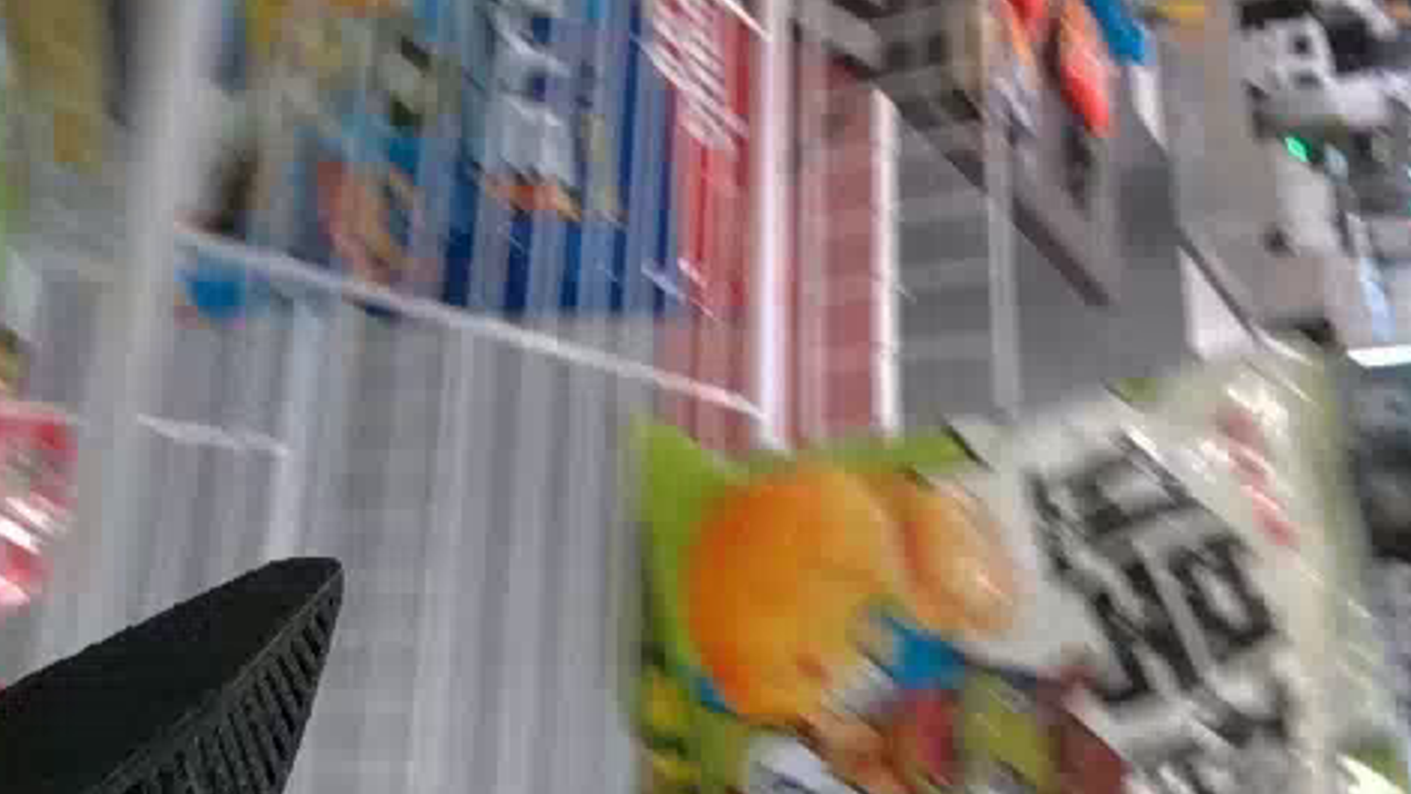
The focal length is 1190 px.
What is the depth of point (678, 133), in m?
0.47
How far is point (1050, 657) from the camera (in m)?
0.33
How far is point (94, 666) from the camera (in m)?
0.12
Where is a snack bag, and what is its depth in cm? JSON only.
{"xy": [981, 675], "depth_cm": 33.1}
